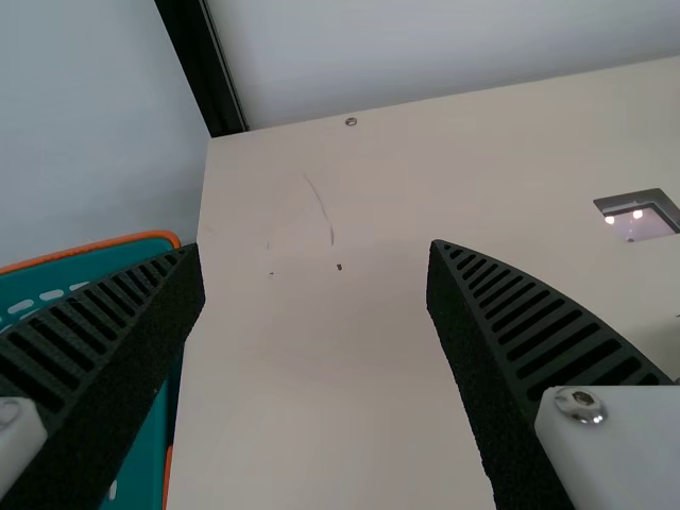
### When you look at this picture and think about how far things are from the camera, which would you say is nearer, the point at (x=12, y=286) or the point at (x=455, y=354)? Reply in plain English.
The point at (x=455, y=354), it seems.

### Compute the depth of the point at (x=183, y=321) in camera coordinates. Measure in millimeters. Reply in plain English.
121 mm, roughly.

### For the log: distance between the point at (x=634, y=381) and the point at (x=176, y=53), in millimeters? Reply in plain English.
Straight line: 462 mm.

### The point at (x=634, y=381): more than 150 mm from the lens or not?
No

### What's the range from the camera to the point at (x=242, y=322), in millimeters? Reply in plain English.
Around 328 mm.

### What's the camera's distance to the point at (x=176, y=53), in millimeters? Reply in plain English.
416 mm or so.

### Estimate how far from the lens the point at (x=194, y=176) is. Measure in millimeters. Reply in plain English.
589 mm, roughly.

